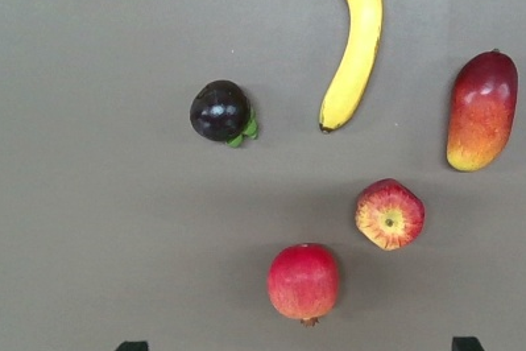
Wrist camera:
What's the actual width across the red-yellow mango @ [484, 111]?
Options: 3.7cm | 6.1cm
6.1cm
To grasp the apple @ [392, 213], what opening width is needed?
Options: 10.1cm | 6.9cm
6.9cm
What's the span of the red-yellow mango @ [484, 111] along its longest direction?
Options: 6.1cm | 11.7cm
11.7cm
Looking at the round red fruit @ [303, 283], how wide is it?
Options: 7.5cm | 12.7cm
7.5cm
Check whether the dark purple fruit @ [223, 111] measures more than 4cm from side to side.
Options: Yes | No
Yes
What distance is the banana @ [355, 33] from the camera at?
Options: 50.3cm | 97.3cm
50.3cm
